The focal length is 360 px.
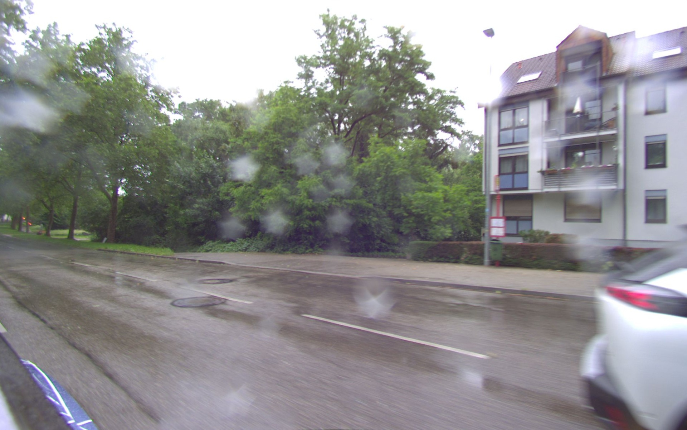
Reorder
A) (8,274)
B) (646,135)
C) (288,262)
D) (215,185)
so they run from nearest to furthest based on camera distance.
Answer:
(8,274), (288,262), (646,135), (215,185)

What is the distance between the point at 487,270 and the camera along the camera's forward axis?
12.6 meters

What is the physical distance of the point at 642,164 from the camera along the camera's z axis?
59.5 feet

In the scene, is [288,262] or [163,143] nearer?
[288,262]

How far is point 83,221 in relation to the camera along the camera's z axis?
2016 inches

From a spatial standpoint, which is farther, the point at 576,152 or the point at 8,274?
the point at 576,152

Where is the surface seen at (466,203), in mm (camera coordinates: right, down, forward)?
(5934, -476, 16533)

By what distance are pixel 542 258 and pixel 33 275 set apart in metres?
17.0

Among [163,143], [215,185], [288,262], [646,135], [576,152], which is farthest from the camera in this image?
[163,143]

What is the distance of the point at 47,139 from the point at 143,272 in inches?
986

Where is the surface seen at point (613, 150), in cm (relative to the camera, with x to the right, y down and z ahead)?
(1462, -325, 1899)

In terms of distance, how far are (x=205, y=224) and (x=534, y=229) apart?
867 inches

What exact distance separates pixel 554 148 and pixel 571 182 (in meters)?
2.79

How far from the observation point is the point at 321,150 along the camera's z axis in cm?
2056

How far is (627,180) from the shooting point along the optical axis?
18.5m

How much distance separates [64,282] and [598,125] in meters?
24.4

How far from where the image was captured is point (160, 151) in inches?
1234

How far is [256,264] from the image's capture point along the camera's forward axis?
50.6ft

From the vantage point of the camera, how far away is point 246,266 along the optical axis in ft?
49.7

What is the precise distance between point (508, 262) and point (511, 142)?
11048mm

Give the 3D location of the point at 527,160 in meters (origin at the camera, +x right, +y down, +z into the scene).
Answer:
(11.19, -3.04, 21.09)

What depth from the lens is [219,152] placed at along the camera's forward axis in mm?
30552

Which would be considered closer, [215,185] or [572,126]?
[572,126]
